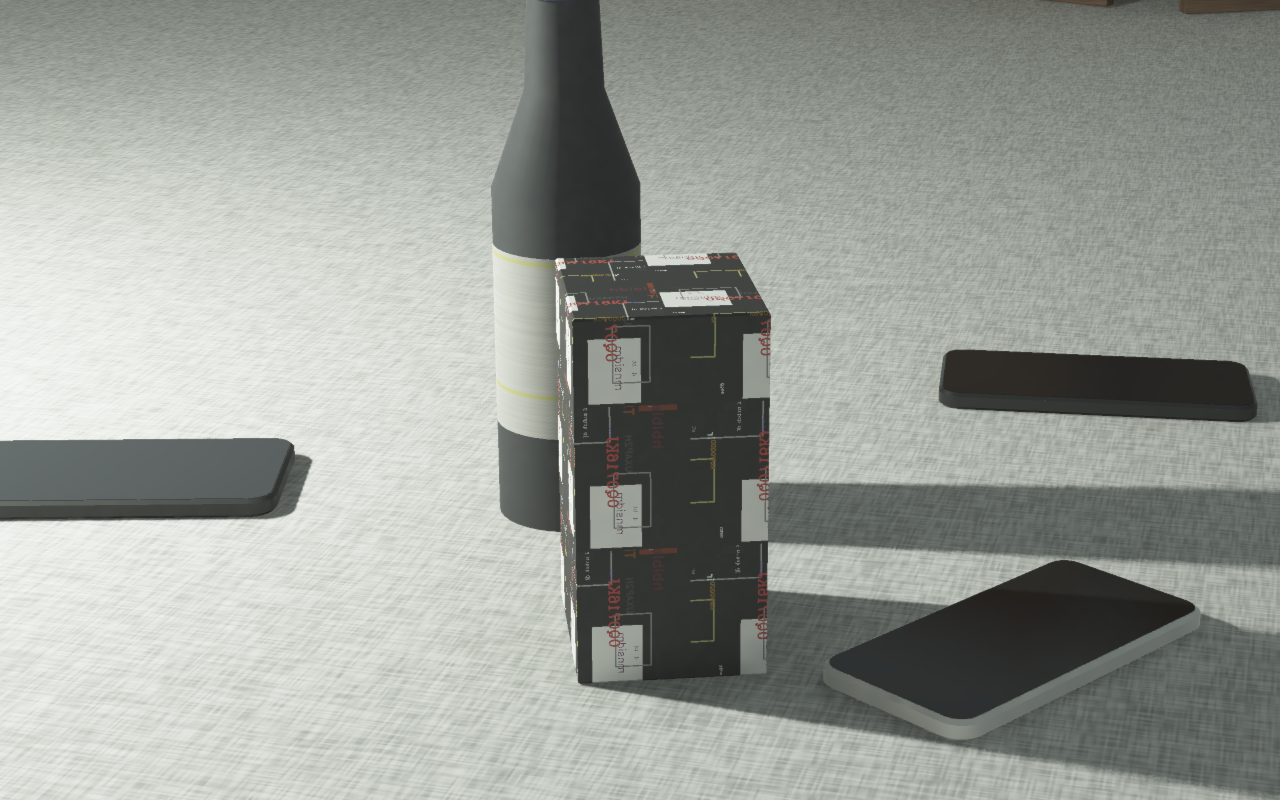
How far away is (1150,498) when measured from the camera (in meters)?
0.969

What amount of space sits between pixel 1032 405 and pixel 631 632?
0.338 meters

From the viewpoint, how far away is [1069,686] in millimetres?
792

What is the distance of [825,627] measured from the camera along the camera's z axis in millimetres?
848

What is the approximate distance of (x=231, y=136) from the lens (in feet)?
5.426

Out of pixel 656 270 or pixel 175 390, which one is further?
pixel 175 390

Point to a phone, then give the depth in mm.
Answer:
(1097, 385), 1085 mm

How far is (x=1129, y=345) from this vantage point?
1171mm

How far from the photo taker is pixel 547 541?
0.929 m

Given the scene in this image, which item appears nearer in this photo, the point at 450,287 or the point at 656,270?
the point at 656,270

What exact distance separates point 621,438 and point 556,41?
0.623ft

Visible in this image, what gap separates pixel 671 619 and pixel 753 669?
0.117ft

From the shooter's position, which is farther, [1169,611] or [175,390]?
[175,390]

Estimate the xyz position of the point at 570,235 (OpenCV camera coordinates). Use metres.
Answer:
(-0.027, -0.064, 0.897)

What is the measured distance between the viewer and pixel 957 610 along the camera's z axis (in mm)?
842

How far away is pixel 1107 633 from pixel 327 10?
4.927 feet

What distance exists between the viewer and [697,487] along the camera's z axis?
0.785 m

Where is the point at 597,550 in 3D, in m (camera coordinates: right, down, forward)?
(-0.015, 0.052, 0.789)
